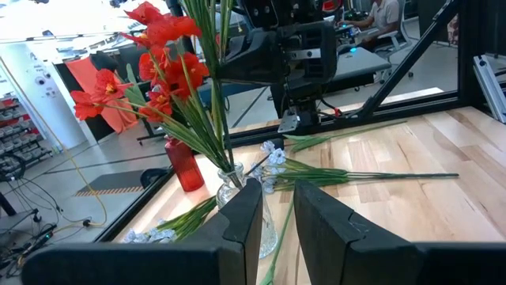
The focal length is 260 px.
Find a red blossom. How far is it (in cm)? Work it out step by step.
Location: (88, 110)
Endpoints: (85, 93), (90, 116)
Apparent span = sqrt((90 - 85)^2 + (116 - 93)^2) = 24 px
Physical span ≈ 1.9 cm
Depth = focal length * physical span / apparent span = 260 * 1.9 / 24 = 20.6 cm
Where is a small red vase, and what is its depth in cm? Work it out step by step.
Location: (179, 154)
Endpoints: (172, 166), (194, 157)
Apparent span = sqrt((194 - 172)^2 + (166 - 157)^2) = 24 px
Physical span ≈ 5.1 cm
Depth = focal length * physical span / apparent span = 260 * 5.1 / 24 = 55.2 cm
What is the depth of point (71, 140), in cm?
533.4
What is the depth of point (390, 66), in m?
0.871
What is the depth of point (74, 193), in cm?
318.9
